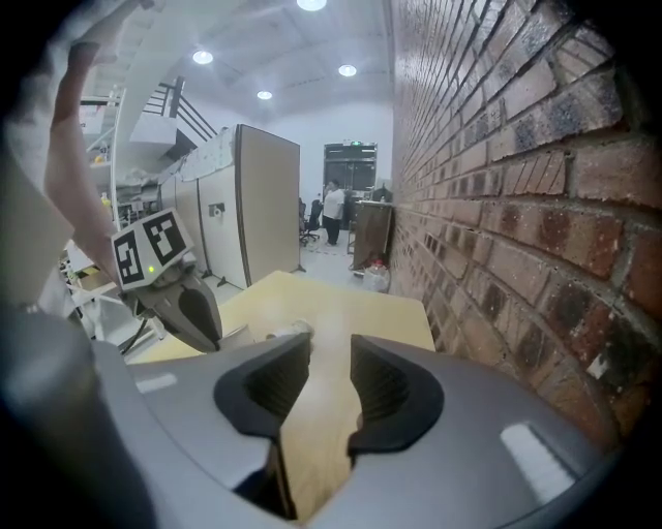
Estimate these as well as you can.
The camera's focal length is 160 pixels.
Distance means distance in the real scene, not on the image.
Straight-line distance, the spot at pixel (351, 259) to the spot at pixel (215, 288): 88in.
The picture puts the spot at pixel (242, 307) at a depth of 17in.
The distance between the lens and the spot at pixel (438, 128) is 16in.
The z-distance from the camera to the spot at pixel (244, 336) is 8in.
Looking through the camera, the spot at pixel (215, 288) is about 67in away.
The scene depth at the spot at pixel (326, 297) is 20in.
